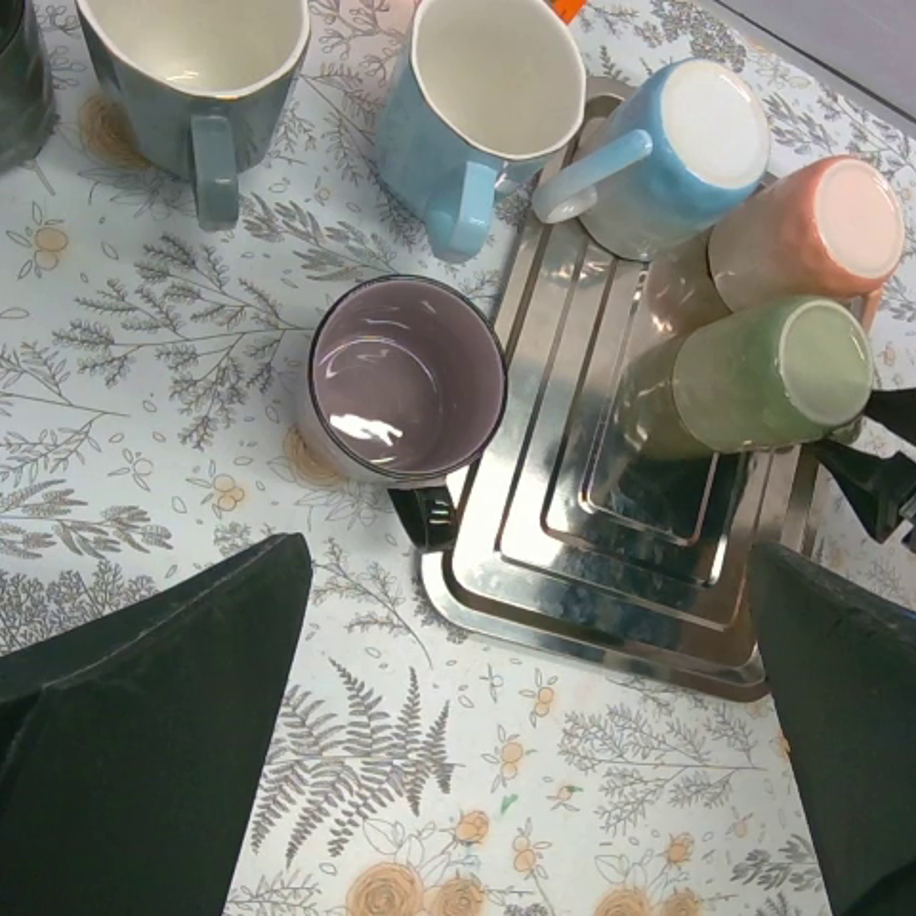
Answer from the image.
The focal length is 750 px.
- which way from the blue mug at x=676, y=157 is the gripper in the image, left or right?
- left
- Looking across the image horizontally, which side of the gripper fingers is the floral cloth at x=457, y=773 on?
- left
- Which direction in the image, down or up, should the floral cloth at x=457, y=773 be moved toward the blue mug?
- up
